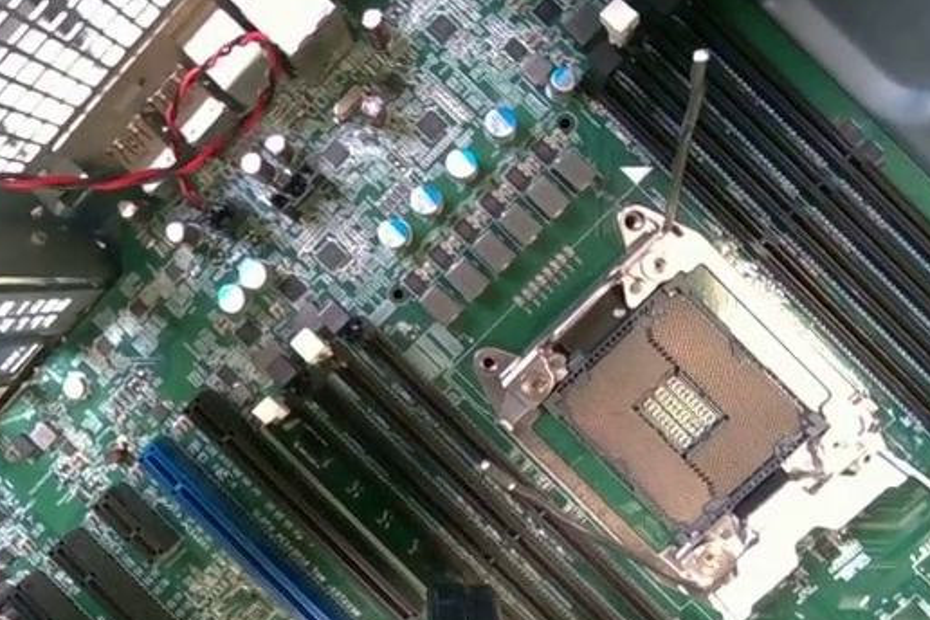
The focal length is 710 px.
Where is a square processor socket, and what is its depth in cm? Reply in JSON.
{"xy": [671, 401], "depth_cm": 20.1}
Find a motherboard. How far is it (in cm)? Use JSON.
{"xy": [431, 350], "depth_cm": 20.6}
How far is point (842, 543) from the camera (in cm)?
20.0
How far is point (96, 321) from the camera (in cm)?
21.4
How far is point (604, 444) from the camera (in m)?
0.202
